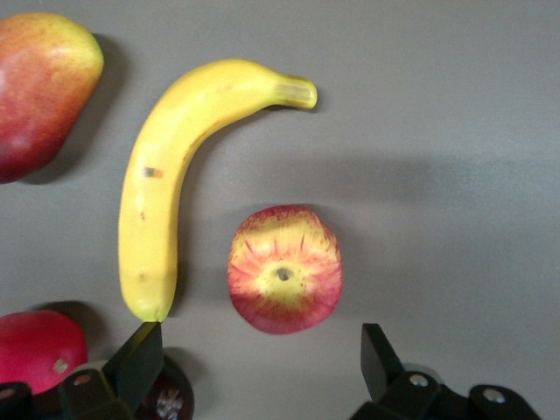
Q1. does the smooth pinkish-red round fruit near 36,351 fall within 8 cm of gripper tips
A: Yes B: No
A1. B

